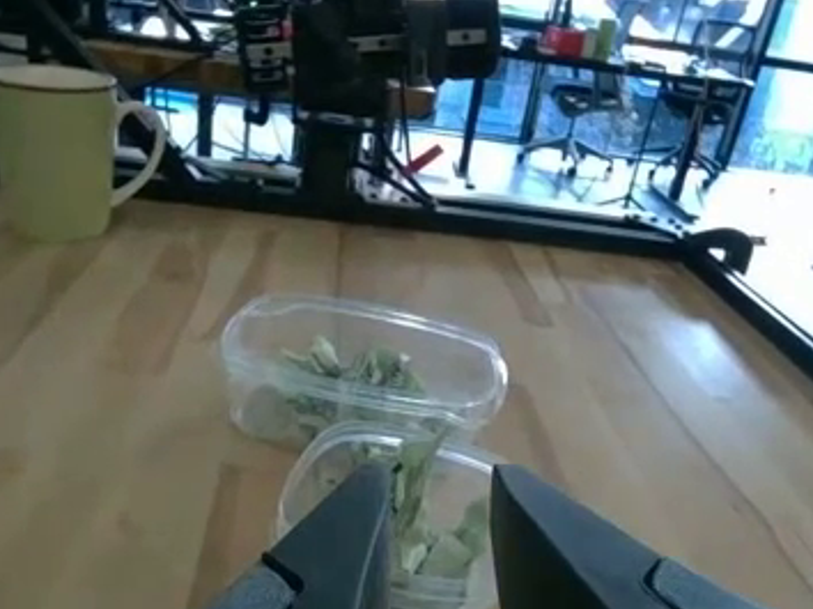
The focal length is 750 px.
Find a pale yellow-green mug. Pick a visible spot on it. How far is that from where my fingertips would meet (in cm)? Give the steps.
Where the fingertips would meet: at (461, 505), depth ≈ 10.9 cm
Pale yellow-green mug: at (56, 113), depth ≈ 53.0 cm
Forward = object depth - fingertip depth = 53.0 - 10.9 = 42.1 cm
Right of the fingertips ≈ -24.7 cm
Down from the fingertips ≈ -20.6 cm
Straight-line distance = √(forward² + right² + down²) = √(42.1² + (-24.7)² + (-20.6)²) = 53.0 cm
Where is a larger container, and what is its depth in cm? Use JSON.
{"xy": [290, 403], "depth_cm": 36.6}
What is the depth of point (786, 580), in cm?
34.1
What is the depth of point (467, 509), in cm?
27.3
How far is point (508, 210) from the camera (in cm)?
78.1
